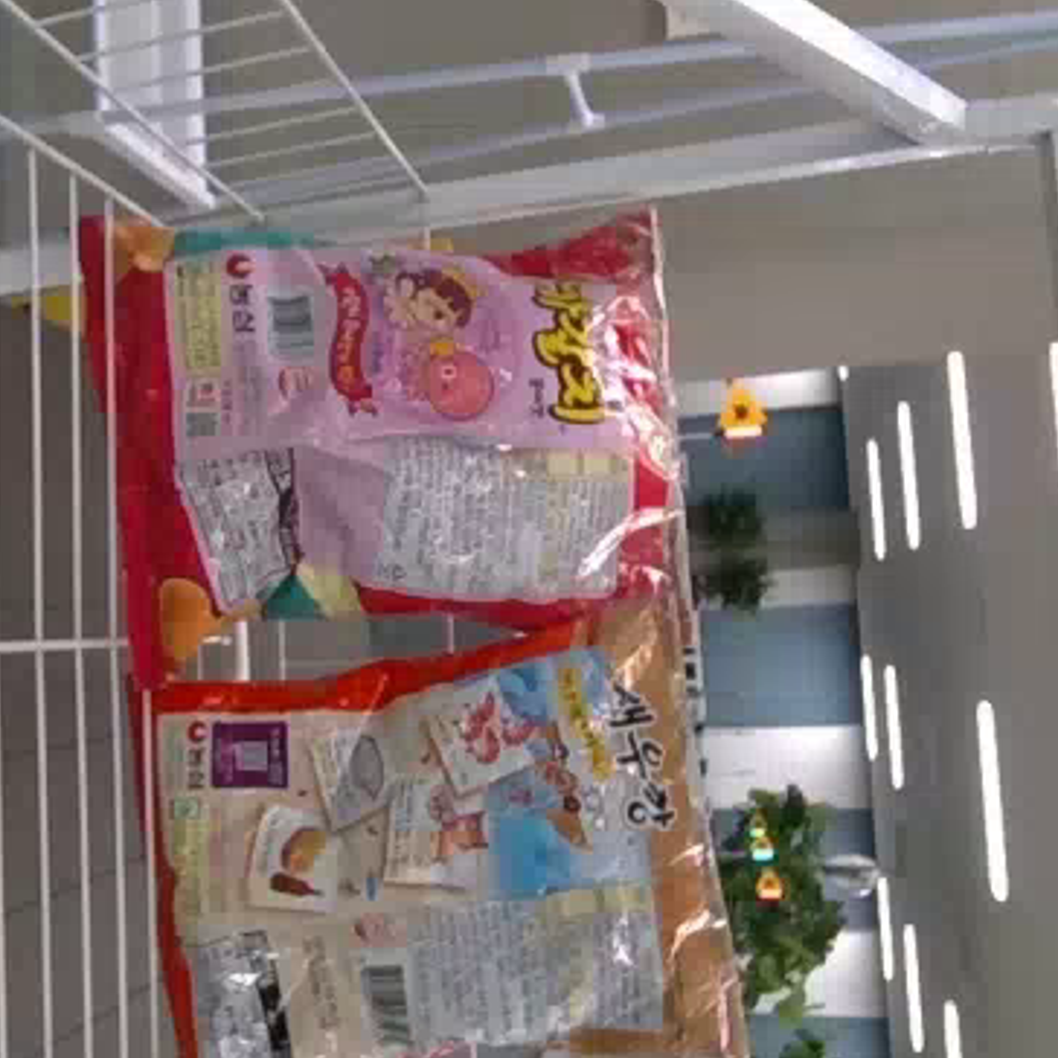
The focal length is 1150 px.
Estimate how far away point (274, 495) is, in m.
0.402
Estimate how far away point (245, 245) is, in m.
0.419
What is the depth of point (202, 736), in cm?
42.5
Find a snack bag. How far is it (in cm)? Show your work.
Pixel: (425, 855)
Edges: (160, 917), (708, 826)
Size in the image = sqrt((708 - 160)^2 + (917 - 826)^2) = 556 px
Real size ≈ 20.1 cm
Depth = focal length * real size / size in the image = 1150 * 20.1 / 556 = 41.6 cm
